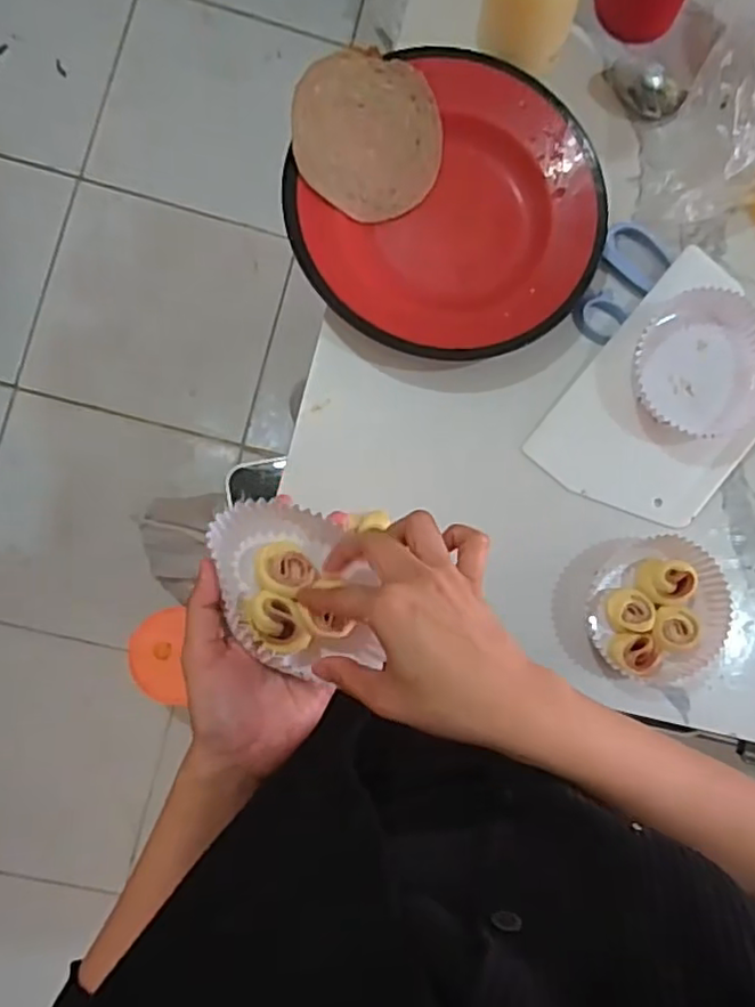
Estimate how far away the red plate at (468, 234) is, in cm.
48.6
